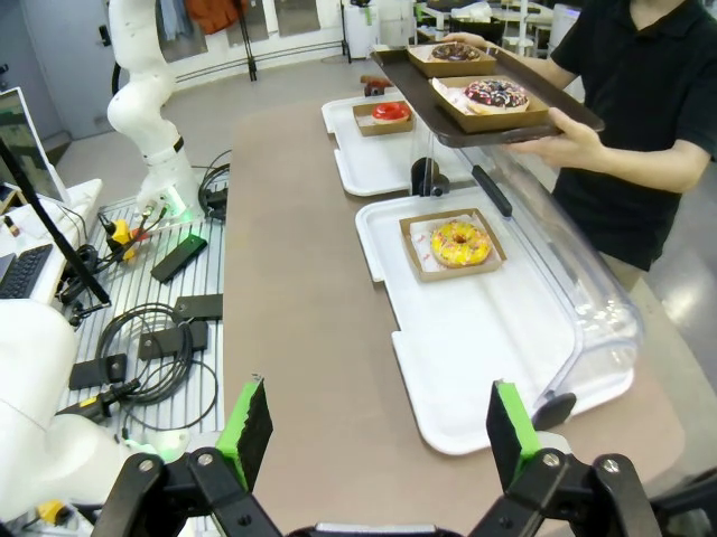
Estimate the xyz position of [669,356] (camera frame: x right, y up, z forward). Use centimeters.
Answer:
(133.1, -34.1, 136.2)

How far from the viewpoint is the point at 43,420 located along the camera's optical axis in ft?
0.963

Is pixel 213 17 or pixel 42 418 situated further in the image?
pixel 213 17

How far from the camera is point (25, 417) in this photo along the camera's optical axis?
271 millimetres

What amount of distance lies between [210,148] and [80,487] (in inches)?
109.53

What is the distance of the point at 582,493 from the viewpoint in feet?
0.264

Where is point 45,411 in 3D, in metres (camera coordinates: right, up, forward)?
(-0.311, -0.133, 0.299)

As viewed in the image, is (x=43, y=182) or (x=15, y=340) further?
(x=43, y=182)

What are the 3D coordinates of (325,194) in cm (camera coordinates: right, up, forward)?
(-6.9, 16.5, 79.5)

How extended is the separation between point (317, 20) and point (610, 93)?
12.922 ft

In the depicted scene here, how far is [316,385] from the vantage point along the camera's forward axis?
0.518 m

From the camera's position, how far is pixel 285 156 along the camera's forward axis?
92.0 cm

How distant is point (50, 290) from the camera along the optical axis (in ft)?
2.646

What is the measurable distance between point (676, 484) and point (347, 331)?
1456 millimetres

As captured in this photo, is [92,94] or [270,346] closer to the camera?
[270,346]

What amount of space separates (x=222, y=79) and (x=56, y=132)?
1.891 meters

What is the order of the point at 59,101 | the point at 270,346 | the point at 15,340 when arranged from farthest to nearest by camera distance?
the point at 59,101 → the point at 270,346 → the point at 15,340

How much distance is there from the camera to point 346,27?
11.701 ft

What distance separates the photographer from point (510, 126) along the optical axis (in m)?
0.499

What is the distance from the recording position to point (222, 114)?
3123mm

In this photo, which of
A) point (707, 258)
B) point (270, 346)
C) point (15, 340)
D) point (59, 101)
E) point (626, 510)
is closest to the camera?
point (626, 510)

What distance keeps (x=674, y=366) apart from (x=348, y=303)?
1574 mm

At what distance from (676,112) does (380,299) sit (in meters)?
0.586
